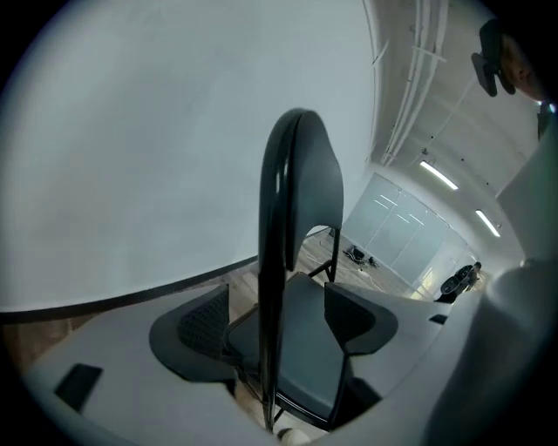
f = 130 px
What's the distance from my viewpoint to the spot at pixel column 398, row 265, in feet? -> 9.5 feet.
The spot at pixel column 377, row 154 vs the spot at pixel column 366, row 131, which is nearer the lens? -> The spot at pixel column 366, row 131.
How much farther off is the spot at pixel column 303, row 251 than the spot at pixel column 155, row 203, in feet? -> 4.3 feet.
What distance is the spot at pixel column 398, row 186 from the camera at, in feet? -> 9.3 feet.
